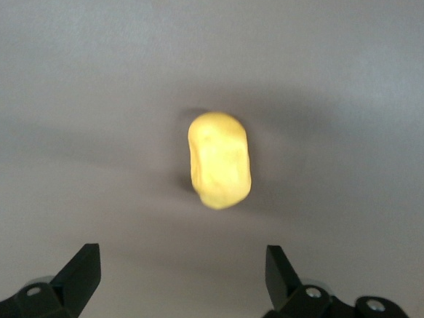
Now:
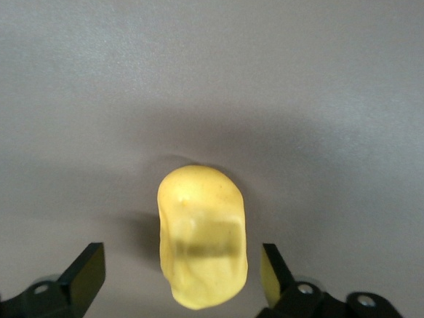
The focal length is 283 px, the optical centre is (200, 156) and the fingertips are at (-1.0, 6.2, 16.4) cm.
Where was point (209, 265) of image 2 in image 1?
[226, 176]
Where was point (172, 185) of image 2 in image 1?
[199, 125]
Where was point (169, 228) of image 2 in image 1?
[197, 154]
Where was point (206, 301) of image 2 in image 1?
[224, 202]
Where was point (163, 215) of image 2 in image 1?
[192, 146]
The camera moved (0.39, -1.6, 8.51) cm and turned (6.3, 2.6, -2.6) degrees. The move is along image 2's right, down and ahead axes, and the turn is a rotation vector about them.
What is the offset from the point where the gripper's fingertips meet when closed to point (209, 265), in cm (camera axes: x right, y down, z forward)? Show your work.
Same point in image 1: (226, 176)
Lens distortion: small
Without the rotation = (226, 176) rotated by (-6.3, -2.6, 2.6) degrees = (212, 208)
Disparity in y = 208 - 265 = -57 px
Pixels from centre = 208 - 156 = 52 px
Depth = (focal length · move down - pixels from centre · move ahead) / disparity = (283 · (-1.6) - 52 · 8.51) / (-57) = (-452.8 - 442.52) / (-57) = -895.32 / (-57) = 15.7 cm
Right of the camera = (x - centre x) · depth / focal length = (209 - 200) · 15.7 / 283 = 0.5 cm
Down from the camera = (y - centre y) · depth / focal length = (265 - 156) · 15.7 / 283 = 6.0 cm
From the fingertips = (right, down, depth) - fingertips = (0.5, 6.0, 15.7) - (-1.0, 6.2, 16.4) = (1.5, -0.2, -0.7) cm
Would the fingertips close on that exact spot? yes
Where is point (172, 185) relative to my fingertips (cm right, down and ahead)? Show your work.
Same point in image 1: (199, 125)
Lens distortion: small
Without the rotation = (199, 125) rotated by (-6.3, -2.6, 2.6) degrees = (187, 156)
Disparity in y = 156 - 185 = -29 px
Pixels from centre = 156 - 156 = 0 px
Depth = (focal length · move down - pixels from centre · move ahead) / disparity = (283 · (-1.6) - 0 · 8.51) / (-29) = (-452.8 - 0) / (-29) = -452.8 / (-29) = 15.6 cm
Right of the camera = (x - centre x) · depth / focal length = (172 - 200) · 15.6 / 283 = -1.5 cm
Down from the camera = (y - centre y) · depth / focal length = (185 - 156) · 15.6 / 283 = 1.6 cm
From the fingertips = (right, down, depth) - fingertips = (-1.5, 1.6, 15.6) - (-1.0, 6.2, 16.4) = (-0.5, -4.6, -0.8) cm
Would the fingertips close on that exact spot? no
